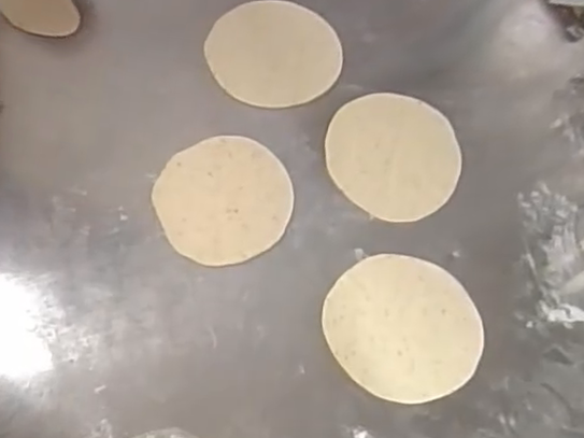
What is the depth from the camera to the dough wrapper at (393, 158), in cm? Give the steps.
Opposite edges: (324, 159), (462, 160)
Actual size parallel to the image plane ≈ 12.7 cm
Size in the image = √((462 - 324)² + (160 - 159)²) = 138 px
Focal length ≈ 700 px
Depth = focal length × actual size / size in the image = 700 × 12.7 / 138 = 64.4 cm
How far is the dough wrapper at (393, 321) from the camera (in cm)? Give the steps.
Opposite edges: (322, 330), (484, 330)
Actual size parallel to the image plane ≈ 13.5 cm
Size in the image = 484 - 322 = 162 px
Depth = focal length × actual size / size in the image = 700 × 13.5 / 162 = 58.3 cm
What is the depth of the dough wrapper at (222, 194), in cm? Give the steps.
Opposite edges: (150, 200), (294, 200)
Actual size parallel to the image plane ≈ 12.9 cm
Size in the image = 294 - 150 = 144 px
Depth = focal length × actual size / size in the image = 700 × 12.9 / 144 = 62.7 cm
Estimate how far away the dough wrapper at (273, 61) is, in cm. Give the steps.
Opposite edges: (204, 54), (343, 54)
Actual size parallel to the image plane ≈ 13.7 cm
Size in the image = 343 - 204 = 139 px
Depth = focal length × actual size / size in the image = 700 × 13.7 / 139 = 69.0 cm
